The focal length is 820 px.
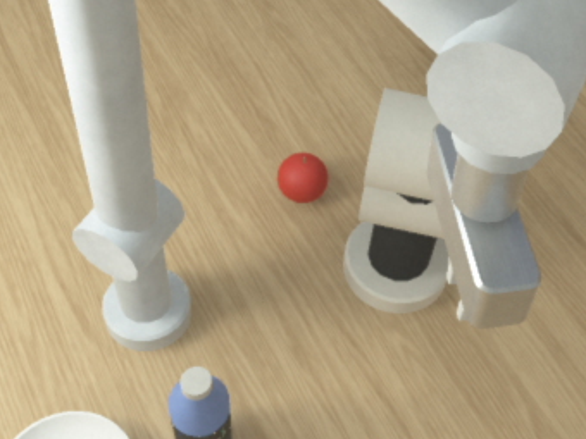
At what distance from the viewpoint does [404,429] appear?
3.162ft

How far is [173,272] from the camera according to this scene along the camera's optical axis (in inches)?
41.04

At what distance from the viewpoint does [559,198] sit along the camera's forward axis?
1.173 m

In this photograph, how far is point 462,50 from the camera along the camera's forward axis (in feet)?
1.371

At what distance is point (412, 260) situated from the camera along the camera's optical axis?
3.288 ft

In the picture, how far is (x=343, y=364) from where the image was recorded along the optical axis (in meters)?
1.011

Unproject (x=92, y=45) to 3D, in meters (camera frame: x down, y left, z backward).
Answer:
(-0.130, 0.148, -0.627)

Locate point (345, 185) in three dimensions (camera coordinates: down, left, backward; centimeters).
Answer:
(-5.0, -7.7, -117.4)

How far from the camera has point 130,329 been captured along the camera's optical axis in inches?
39.05

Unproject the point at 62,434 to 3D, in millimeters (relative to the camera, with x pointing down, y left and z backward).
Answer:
(240, 253, -939)

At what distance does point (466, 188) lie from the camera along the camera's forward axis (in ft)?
1.739

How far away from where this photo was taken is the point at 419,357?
1019 mm
